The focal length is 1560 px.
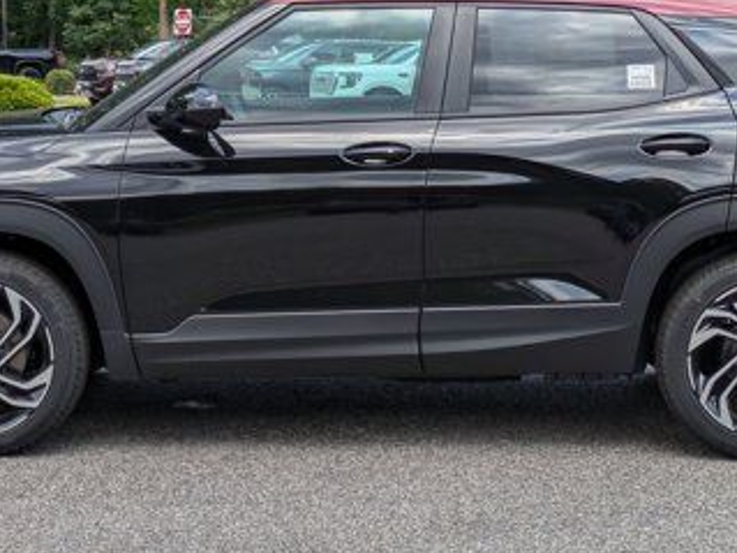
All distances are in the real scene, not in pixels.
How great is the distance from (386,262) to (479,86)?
28.3 inches

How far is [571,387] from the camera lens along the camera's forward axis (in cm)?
686

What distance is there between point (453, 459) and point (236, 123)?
142cm

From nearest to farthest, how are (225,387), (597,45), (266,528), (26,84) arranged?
(266,528)
(597,45)
(225,387)
(26,84)

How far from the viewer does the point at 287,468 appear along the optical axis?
216 inches

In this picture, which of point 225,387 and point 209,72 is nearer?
point 209,72

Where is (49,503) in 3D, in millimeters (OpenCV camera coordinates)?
(-1015, 718, 5056)

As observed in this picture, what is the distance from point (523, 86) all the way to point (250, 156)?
1.02 metres

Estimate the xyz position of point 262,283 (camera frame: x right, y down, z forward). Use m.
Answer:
(-0.37, 0.02, 5.47)

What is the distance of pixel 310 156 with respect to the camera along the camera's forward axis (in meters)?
5.44

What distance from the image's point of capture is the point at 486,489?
5207mm

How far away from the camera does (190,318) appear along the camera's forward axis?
549 centimetres

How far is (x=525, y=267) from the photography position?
547 centimetres

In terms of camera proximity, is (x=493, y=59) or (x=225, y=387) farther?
(x=225, y=387)

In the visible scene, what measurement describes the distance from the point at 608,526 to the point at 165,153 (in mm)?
1990

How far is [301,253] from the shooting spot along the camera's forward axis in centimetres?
546

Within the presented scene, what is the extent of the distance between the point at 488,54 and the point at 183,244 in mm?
1285

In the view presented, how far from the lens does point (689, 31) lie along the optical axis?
222 inches

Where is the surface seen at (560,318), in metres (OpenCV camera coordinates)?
(0.67, 0.15, 5.48)

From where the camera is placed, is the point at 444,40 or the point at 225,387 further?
the point at 225,387

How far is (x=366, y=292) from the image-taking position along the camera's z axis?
5.48 metres

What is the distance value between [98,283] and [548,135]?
1.66m

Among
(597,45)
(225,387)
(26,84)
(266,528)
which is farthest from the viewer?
(26,84)
